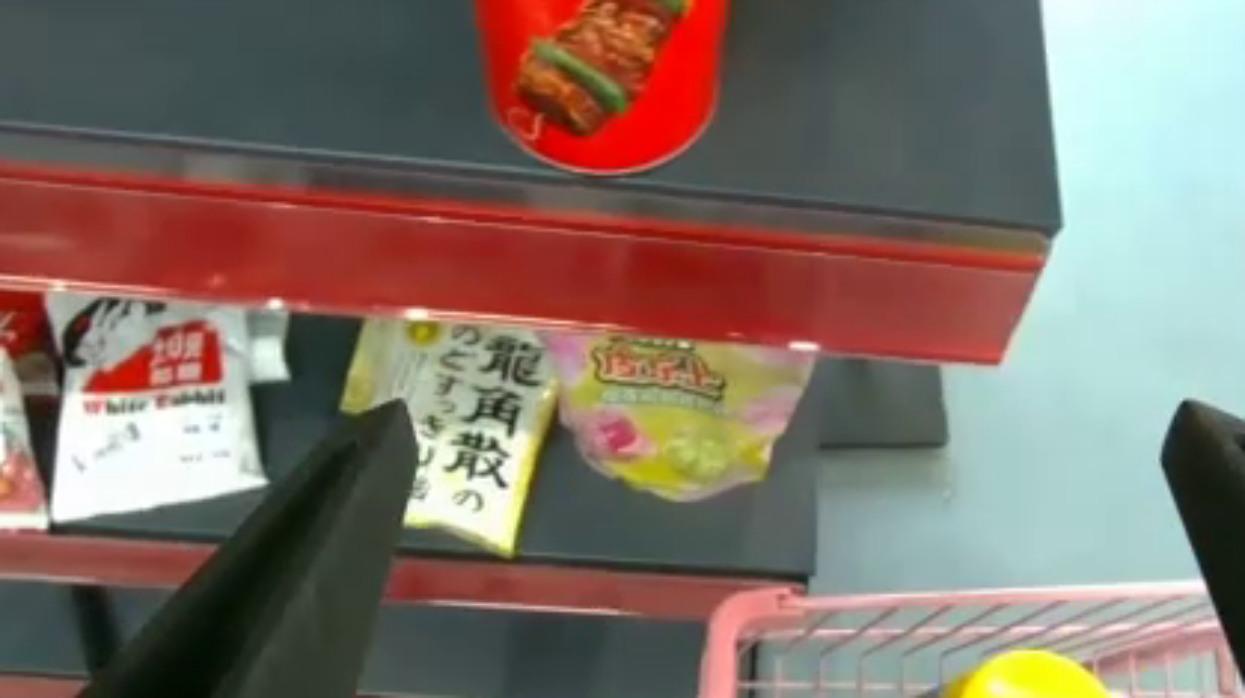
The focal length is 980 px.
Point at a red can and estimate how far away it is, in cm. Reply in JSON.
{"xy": [598, 4], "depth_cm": 20.2}
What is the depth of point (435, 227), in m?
0.265
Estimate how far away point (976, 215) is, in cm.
27.0
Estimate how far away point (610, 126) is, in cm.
24.0
